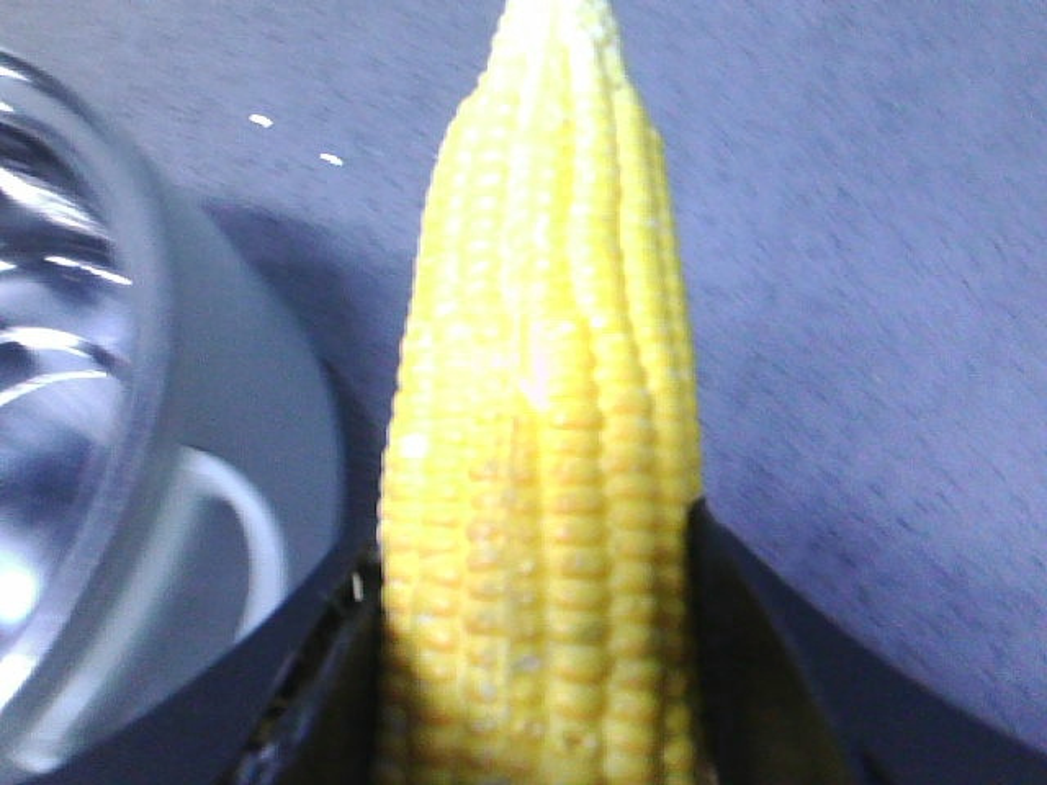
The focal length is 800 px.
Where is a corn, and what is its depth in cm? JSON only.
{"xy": [540, 478], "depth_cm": 9.0}
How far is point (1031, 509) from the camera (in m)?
0.279
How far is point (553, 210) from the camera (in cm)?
10.4
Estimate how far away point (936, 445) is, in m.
0.292
